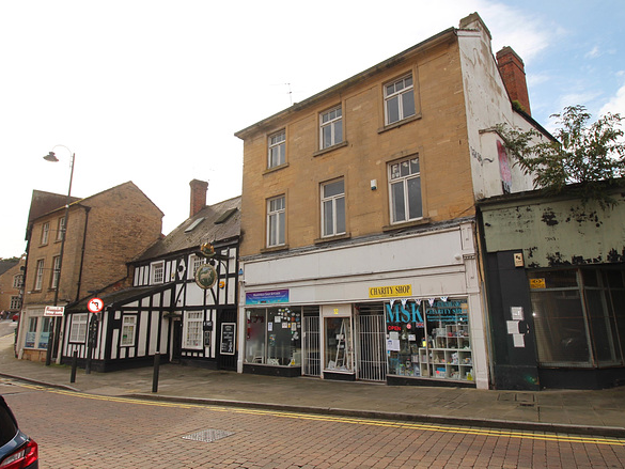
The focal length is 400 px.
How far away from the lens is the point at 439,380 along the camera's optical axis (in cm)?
1063

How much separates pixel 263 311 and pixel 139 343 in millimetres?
7759

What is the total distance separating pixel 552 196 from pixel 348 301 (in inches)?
253

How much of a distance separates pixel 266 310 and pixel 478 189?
8832 mm

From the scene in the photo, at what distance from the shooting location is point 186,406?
9934 millimetres

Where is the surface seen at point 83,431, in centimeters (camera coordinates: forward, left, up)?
(748, 429, -369)

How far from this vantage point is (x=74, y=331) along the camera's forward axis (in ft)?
68.2

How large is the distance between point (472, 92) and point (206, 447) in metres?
11.6

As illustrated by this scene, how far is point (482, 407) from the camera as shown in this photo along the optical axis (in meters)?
8.00

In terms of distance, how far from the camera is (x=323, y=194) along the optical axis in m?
14.6

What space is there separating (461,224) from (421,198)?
5.21 feet

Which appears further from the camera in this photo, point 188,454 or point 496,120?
point 496,120

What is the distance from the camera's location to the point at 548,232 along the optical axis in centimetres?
994

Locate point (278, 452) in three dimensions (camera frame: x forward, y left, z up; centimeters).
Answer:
(582, 50, -319)

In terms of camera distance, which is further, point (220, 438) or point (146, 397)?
point (146, 397)

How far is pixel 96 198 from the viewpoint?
78.5ft

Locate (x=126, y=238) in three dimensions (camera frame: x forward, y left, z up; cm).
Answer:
(2496, 1164, -27)

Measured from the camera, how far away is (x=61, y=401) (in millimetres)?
11118

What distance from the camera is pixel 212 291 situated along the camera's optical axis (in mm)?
18448

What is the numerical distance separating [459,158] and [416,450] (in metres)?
8.09

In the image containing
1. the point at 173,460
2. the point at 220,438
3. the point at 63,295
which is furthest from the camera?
the point at 63,295

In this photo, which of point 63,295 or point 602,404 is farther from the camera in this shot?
point 63,295

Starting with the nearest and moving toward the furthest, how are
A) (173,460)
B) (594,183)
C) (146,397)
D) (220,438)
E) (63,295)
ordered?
1. (173,460)
2. (220,438)
3. (594,183)
4. (146,397)
5. (63,295)
